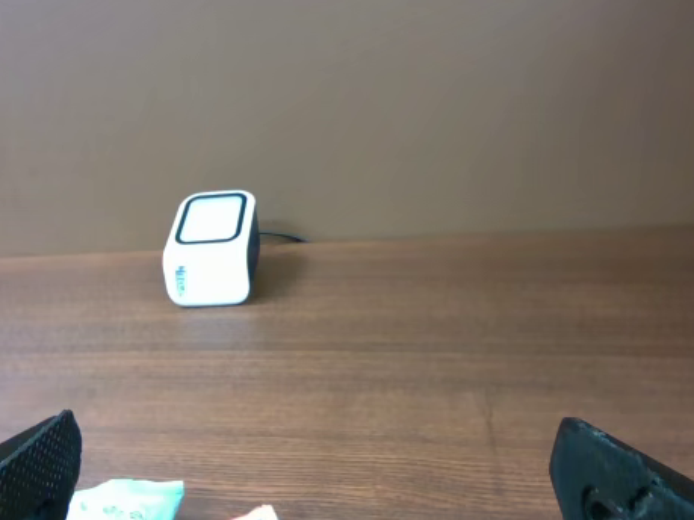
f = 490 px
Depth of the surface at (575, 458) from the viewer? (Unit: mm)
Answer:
Around 89 millimetres
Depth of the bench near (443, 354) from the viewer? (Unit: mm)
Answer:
Around 415 millimetres
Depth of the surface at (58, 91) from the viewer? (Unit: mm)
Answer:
Around 571 millimetres
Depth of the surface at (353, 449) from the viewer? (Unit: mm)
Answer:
Around 330 millimetres
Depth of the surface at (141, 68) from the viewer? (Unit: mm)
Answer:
Around 556 millimetres
